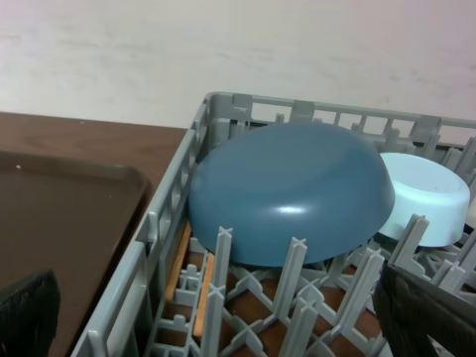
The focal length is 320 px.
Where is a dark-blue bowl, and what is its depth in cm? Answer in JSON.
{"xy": [292, 181], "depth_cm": 26.0}
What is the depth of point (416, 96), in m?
0.56
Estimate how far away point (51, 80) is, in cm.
58.5
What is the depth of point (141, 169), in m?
0.48
